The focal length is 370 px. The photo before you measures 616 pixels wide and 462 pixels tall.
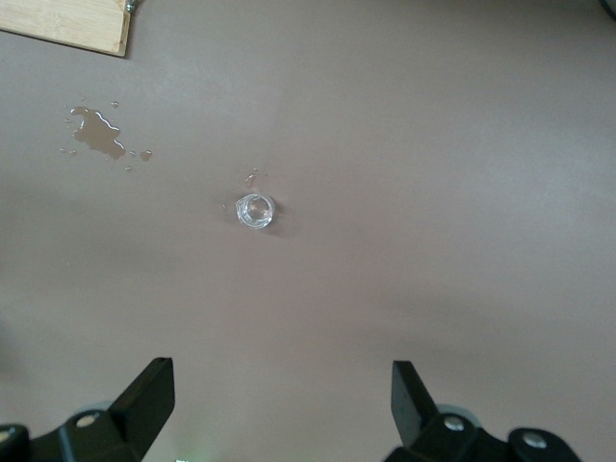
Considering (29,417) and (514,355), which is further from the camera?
(29,417)

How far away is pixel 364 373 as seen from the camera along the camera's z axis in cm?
60.8

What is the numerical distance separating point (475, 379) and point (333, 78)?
52.2 cm

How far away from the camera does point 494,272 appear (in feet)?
1.875

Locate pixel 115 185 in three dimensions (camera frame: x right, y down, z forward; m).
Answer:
(-0.304, -0.074, 0.576)

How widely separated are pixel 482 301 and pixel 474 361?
100mm

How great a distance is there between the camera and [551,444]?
0.305ft

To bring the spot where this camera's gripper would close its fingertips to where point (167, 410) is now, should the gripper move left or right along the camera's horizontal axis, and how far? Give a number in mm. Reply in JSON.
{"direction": "left", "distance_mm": 45}

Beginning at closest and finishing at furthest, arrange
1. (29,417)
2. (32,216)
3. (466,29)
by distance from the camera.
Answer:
1. (466,29)
2. (32,216)
3. (29,417)

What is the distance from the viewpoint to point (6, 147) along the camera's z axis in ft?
1.879

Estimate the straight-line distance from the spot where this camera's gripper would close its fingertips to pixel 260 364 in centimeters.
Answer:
48.3

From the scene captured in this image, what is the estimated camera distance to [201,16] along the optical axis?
0.529m

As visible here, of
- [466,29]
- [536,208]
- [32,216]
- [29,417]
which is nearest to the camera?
[466,29]

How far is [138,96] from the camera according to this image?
1.808ft

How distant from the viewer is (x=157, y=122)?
0.557 meters

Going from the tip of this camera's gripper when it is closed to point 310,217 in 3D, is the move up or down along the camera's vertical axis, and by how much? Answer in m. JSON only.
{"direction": "up", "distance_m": 0.084}

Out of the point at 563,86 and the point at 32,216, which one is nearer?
the point at 563,86

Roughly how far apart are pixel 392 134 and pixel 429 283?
0.235 m

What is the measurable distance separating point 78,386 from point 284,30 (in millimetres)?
671

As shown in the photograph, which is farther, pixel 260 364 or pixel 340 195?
pixel 260 364

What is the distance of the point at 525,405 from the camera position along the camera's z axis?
0.603 meters

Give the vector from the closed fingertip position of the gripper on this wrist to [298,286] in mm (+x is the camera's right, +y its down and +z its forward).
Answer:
(-8, 25, 425)

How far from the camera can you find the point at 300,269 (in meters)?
0.585

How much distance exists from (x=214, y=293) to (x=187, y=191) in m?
0.167

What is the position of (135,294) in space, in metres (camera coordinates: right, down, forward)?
(-0.286, 0.100, 0.605)

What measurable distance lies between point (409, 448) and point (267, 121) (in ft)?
1.688

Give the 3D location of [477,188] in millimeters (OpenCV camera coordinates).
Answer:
(249, -66, 552)
